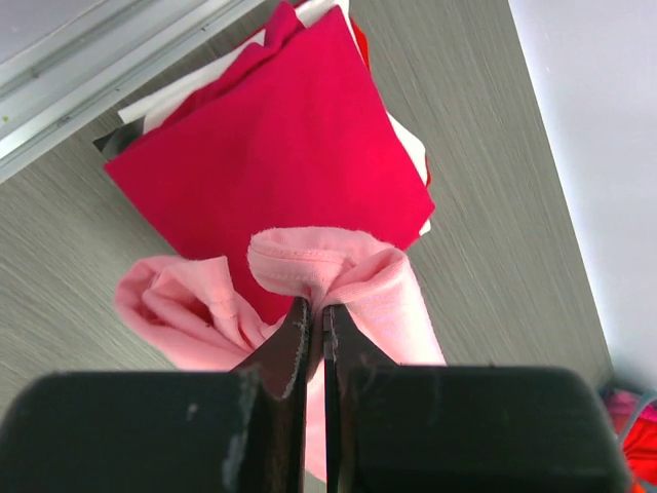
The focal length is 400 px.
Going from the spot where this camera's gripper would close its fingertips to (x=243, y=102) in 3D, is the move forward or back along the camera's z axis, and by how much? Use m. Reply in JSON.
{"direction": "forward", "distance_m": 0.127}

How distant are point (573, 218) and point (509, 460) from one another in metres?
0.73

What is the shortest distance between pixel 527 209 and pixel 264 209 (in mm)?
428

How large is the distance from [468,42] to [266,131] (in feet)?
0.98

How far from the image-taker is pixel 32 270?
30.0cm

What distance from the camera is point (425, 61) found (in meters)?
0.43

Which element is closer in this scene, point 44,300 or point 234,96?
point 234,96

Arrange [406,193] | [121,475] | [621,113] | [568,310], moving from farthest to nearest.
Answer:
[568,310] > [621,113] > [406,193] > [121,475]

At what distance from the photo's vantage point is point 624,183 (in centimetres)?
54.2

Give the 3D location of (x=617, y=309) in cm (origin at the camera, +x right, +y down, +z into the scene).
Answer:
(52.5, 11.1, 72.7)

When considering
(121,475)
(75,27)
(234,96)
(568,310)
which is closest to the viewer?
(121,475)

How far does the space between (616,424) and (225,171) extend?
0.86 meters

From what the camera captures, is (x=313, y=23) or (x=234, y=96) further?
(x=313, y=23)

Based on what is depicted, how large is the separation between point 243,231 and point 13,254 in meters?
0.17

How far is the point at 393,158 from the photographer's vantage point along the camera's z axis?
368mm

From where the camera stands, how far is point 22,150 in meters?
0.28

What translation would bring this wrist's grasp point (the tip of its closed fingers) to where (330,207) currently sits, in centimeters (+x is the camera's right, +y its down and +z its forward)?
(0.4, -5.3, 19.2)

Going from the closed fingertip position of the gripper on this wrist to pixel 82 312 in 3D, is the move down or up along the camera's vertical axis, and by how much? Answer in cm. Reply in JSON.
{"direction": "down", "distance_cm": 3.4}

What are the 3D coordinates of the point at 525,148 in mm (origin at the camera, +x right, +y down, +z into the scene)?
(266, -136, 544)

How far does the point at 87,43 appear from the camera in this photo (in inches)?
11.69

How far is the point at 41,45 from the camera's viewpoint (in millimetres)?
285

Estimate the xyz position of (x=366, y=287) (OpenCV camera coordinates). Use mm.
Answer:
(13, 14, 144)

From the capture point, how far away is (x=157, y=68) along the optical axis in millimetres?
313

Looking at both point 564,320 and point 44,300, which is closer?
point 44,300

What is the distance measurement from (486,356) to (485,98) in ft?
1.22

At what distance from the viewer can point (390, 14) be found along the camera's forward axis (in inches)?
15.72

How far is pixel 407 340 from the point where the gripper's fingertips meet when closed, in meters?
0.04
